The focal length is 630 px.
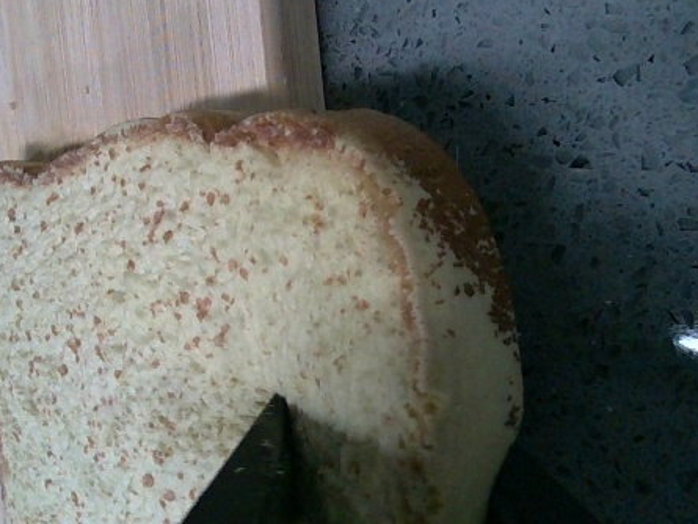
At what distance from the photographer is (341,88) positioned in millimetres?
123

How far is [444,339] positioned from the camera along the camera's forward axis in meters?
0.078

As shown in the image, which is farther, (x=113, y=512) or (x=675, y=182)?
(x=113, y=512)

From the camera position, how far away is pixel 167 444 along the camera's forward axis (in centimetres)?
11.8

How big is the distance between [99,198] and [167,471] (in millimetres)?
56

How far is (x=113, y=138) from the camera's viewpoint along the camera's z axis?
0.394ft

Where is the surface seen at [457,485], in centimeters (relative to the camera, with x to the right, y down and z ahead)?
(1.3, 2.8, 7.8)

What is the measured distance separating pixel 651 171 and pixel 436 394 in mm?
48

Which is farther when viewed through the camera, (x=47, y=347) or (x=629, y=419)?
(x=47, y=347)

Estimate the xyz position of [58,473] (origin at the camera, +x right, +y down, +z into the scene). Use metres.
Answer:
(-0.069, 0.050, 0.143)

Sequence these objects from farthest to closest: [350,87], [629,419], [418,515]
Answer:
1. [350,87]
2. [629,419]
3. [418,515]

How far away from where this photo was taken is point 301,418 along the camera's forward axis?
0.299 feet

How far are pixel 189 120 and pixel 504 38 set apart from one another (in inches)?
2.17

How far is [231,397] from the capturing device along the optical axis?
0.344 ft

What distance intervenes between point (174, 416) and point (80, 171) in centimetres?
5.5

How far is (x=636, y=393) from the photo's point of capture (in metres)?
0.100

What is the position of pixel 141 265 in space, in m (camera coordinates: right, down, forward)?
(-0.040, 0.001, 0.117)

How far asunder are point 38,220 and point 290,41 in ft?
0.230

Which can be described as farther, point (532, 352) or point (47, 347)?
point (47, 347)

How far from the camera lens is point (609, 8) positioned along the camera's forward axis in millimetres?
95

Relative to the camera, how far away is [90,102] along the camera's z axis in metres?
0.144

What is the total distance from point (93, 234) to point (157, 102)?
0.031 m

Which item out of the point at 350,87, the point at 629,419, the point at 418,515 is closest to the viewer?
the point at 418,515
